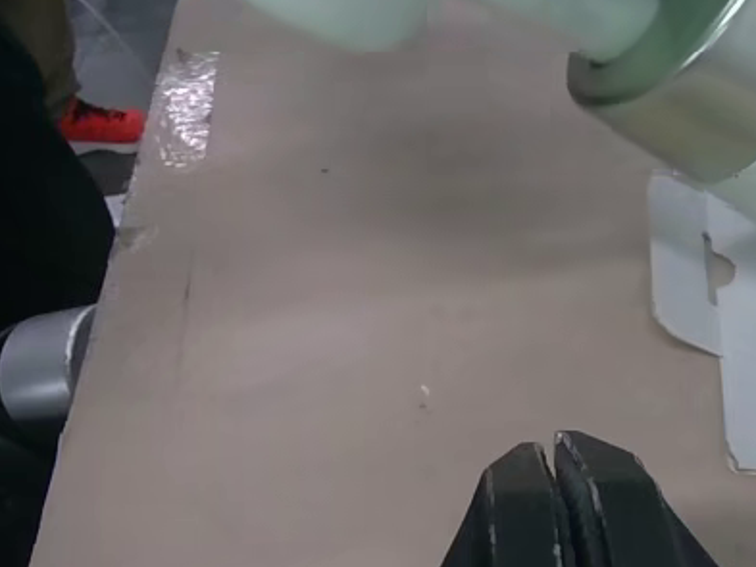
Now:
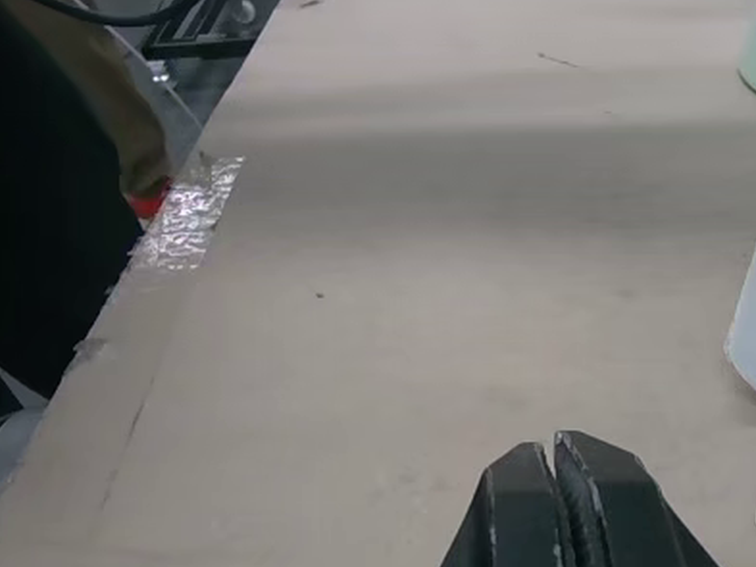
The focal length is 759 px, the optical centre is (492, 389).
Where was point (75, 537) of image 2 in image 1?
[163, 390]
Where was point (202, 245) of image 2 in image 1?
[202, 136]
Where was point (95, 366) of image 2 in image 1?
[135, 251]
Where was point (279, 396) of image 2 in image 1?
[312, 259]
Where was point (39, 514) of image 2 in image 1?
[125, 376]
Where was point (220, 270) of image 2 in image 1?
[226, 156]
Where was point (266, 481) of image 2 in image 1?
[318, 327]
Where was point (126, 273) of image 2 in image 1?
[138, 168]
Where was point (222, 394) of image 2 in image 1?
[259, 263]
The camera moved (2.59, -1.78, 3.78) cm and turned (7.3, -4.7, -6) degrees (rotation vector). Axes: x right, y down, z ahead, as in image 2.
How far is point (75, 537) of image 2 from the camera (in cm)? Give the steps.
In image 1: (163, 390)
Lens distortion: small
Without the rotation = (163, 390) rotated by (-7.3, 4.7, 6) degrees = (230, 455)
Disparity in x = 230 - 75 = 155 px
Pixels from centre = 230 - 492 = -262 px
Depth = (focal length * move right - pixels from centre * move ahead) / disparity = (759 * 2.59 - (-262) * 3.78) / 155 = (1965.81 - (-990.36)) / 155 = 2956.17 / 155 = 19.1 cm
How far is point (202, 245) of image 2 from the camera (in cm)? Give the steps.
In image 1: (202, 136)
Lens distortion: small
Without the rotation = (202, 136) rotated by (-7.3, 4.7, 6) degrees = (301, 221)
Disparity in x = 301 - 202 = 99 px
Pixels from centre = 301 - 492 = -191 px
Depth = (focal length * move right - pixels from centre * move ahead) / disparity = (759 * 2.59 - (-191) * 3.78) / 99 = (1965.81 - (-721.98)) / 99 = 2687.79 / 99 = 27.1 cm
